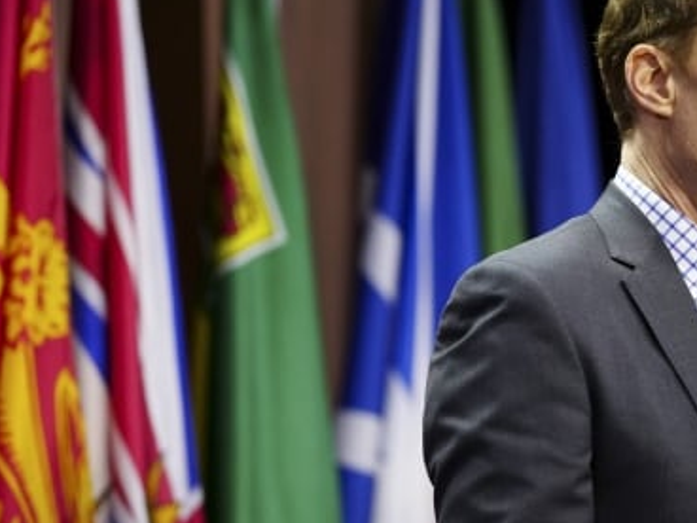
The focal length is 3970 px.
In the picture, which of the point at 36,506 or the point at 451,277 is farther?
the point at 451,277

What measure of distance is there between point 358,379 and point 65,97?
96cm

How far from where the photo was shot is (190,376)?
25.2ft

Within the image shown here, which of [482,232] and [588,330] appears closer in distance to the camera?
[588,330]

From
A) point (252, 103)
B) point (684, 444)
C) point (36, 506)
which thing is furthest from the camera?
point (252, 103)

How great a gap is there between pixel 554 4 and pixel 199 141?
1.14 m

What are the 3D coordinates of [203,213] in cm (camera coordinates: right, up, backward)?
(-28, 9, -774)

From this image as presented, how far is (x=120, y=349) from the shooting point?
7.00 m

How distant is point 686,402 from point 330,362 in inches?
174

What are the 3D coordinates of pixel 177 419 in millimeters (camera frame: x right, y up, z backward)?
(-307, -284, -7120)

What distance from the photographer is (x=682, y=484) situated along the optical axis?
3788 millimetres

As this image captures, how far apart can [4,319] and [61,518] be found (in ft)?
1.15

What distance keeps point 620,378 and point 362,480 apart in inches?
158

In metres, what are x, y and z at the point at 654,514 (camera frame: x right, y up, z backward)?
(0.29, -0.24, -3.78)

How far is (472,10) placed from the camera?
28.0ft

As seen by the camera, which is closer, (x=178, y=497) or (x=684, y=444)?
(x=684, y=444)

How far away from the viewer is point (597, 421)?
384 cm

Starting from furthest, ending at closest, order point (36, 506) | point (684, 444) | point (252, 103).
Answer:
1. point (252, 103)
2. point (36, 506)
3. point (684, 444)

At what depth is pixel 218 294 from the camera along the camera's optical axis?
24.7 feet

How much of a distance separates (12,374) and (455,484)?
113 inches

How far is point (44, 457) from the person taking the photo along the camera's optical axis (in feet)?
21.7

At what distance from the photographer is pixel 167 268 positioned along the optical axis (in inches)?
284

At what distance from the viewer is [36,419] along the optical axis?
6.62 meters
